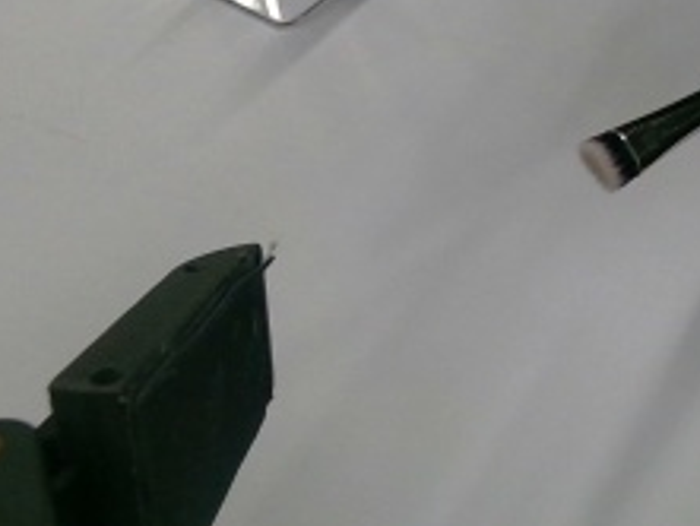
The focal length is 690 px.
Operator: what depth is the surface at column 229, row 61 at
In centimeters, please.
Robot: 31.5 centimeters
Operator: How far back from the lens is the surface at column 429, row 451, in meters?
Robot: 0.209 meters
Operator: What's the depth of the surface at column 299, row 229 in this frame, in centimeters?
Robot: 26.0 centimeters
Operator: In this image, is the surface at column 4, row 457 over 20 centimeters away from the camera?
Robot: No
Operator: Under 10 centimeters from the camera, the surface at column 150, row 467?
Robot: Yes
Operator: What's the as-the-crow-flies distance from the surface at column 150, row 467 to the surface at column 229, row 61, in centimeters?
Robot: 27.0 centimeters
